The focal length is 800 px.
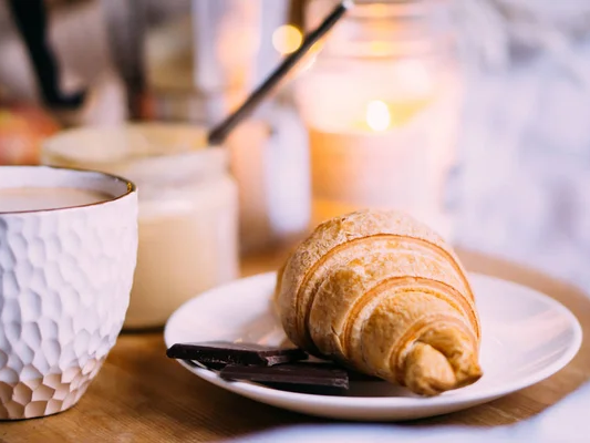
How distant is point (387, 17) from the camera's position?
0.84m

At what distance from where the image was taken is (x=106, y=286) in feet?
1.60

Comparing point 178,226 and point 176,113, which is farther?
point 176,113

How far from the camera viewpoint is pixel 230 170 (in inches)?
33.8

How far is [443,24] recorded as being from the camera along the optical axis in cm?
89

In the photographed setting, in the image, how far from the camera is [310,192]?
2.89ft

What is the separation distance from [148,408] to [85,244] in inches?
4.7

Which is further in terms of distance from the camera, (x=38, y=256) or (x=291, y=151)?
(x=291, y=151)

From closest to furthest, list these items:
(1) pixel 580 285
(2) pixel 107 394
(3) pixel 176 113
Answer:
(2) pixel 107 394
(3) pixel 176 113
(1) pixel 580 285

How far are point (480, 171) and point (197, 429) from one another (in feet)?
2.43

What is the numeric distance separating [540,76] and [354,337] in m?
0.71

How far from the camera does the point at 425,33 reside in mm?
858

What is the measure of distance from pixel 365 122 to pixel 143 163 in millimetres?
281

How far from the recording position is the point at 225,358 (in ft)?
1.61

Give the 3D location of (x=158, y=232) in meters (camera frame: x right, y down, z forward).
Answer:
(-0.11, 0.01, 0.66)

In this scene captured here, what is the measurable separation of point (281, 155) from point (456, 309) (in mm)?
435

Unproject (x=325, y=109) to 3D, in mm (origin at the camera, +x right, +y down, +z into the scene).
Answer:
(34, -122, 871)

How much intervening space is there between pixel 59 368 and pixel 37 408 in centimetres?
3

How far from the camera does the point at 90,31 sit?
107cm

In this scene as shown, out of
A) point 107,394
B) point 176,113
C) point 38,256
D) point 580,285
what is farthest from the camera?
point 580,285

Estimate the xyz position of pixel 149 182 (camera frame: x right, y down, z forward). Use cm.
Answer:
(-12, -3, 66)

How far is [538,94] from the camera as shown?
1.08 m

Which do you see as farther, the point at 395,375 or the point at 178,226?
the point at 178,226
